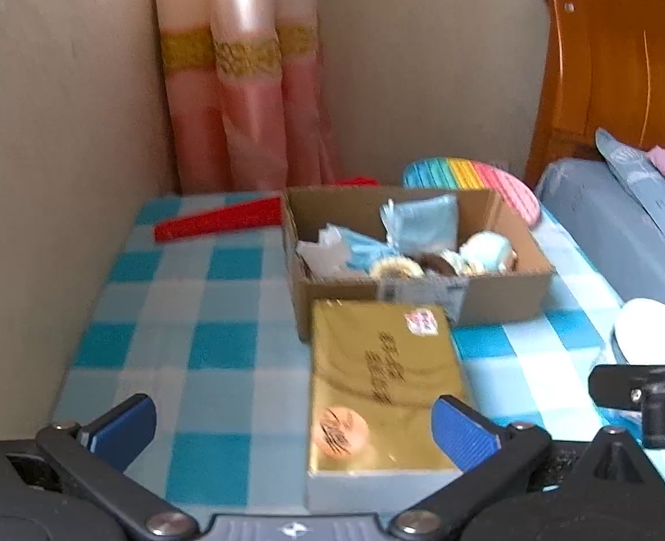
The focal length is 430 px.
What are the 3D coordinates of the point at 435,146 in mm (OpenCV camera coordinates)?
(319, -377, 1237)

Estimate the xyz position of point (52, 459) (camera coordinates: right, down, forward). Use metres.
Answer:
(-0.061, 0.041, 0.071)

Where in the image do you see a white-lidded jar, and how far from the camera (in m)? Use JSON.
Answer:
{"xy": [655, 331], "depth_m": 0.268}

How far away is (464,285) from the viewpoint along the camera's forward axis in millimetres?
326

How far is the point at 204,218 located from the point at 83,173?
0.157 meters

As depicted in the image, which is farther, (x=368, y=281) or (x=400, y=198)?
(x=400, y=198)

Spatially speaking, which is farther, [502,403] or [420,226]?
[420,226]

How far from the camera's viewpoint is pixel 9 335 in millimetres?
227

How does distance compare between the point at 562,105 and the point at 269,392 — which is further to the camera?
the point at 562,105

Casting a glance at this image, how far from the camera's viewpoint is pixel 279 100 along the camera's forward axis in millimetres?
555

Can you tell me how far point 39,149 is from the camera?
0.265 m

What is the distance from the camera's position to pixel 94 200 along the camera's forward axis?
0.374 metres

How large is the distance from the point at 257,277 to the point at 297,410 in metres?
0.160

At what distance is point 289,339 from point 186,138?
0.429m

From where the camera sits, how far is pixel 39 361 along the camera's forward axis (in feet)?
0.859

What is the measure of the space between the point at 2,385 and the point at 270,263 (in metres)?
0.280

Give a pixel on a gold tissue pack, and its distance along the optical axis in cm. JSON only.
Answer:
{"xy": [379, 371], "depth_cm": 24.7}

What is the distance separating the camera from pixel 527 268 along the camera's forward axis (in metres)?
0.376

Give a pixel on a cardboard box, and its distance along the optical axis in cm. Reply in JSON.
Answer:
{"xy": [514, 291], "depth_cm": 34.1}

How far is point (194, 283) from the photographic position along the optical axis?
399mm
